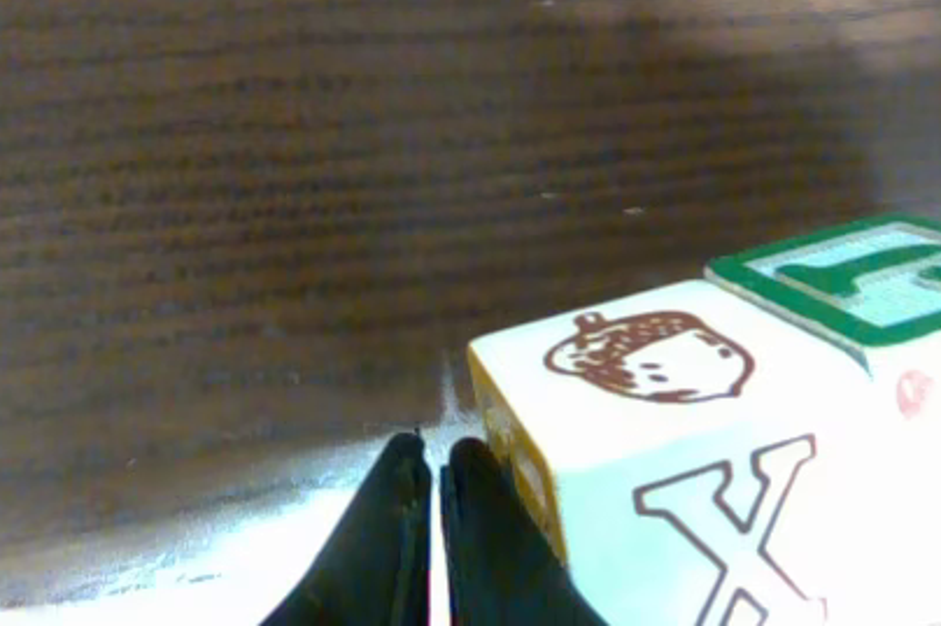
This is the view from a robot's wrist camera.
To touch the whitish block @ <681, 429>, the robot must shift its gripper 2.3cm right, 2.3cm up and 1.6cm back.
